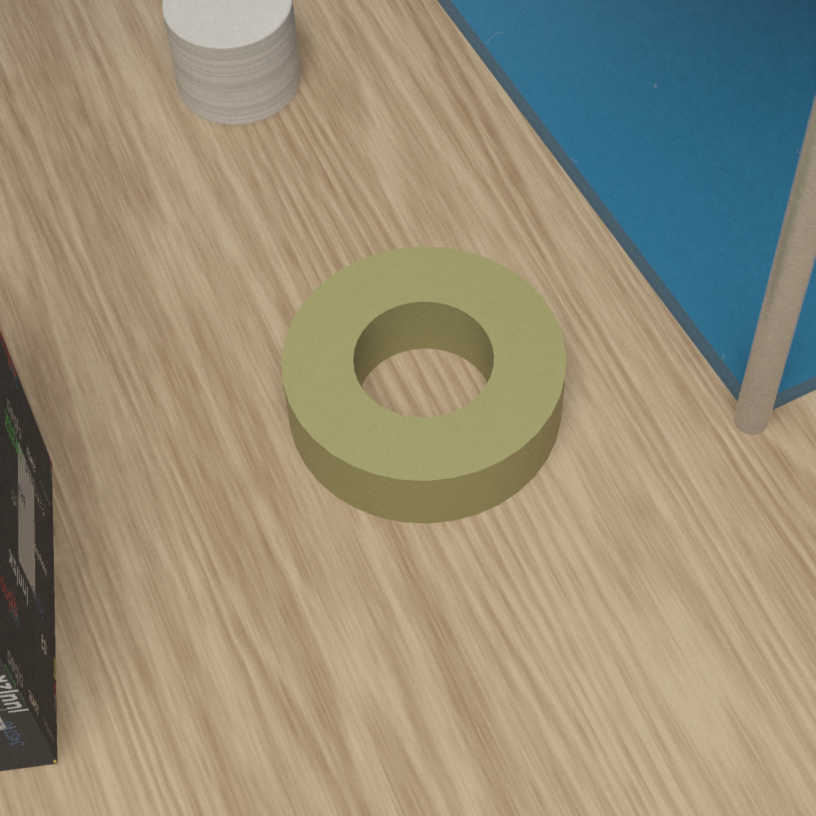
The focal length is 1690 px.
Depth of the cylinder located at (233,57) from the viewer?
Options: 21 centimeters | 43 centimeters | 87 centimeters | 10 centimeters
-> 43 centimeters
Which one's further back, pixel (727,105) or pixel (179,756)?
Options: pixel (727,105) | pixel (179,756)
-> pixel (727,105)
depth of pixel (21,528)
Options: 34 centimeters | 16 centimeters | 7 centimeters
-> 34 centimeters
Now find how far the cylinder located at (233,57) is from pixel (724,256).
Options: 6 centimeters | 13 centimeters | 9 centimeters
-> 13 centimeters
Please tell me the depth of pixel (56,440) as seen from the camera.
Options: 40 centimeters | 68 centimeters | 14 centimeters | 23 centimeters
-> 40 centimeters
